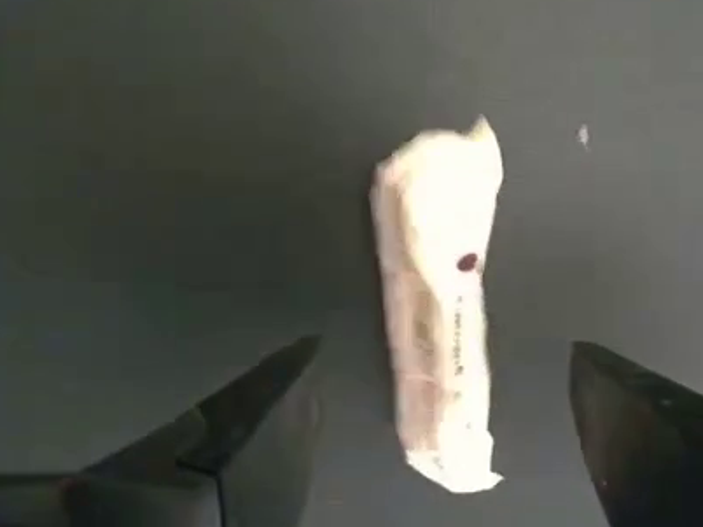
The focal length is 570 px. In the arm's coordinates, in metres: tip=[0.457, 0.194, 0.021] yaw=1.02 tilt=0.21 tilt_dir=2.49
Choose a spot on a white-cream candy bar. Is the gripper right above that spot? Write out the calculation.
White-cream candy bar: at (441, 312)
Spot straight below the gripper: (451, 344)
Error right in the picture ≈ -0.002 m
Error up in the picture ≈ 0.007 m
Picture right, in the arm's axes = (cos(yaw), sin(yaw)) = (cos(1.02), sin(1.02)) = (0.523, 0.852)
Picture up, in the arm's axes = (-sin(yaw), cos(yaw)) = (-0.852, 0.523)
Move = error right × picture right + error up × picture up = -0.002 × (0.523, 0.852) + 0.007 × (-0.852, 0.523) = (-0.007, 0.002) m
Target = tip + move = (0.457, 0.194) + (-0.007, 0.002) = (0.450, 0.196) m
Length of the move = √((-0.007)² + 0.002²) = 0.007 m
Lined up (within 0.02 m)? 0.007 < 0.02, so yes
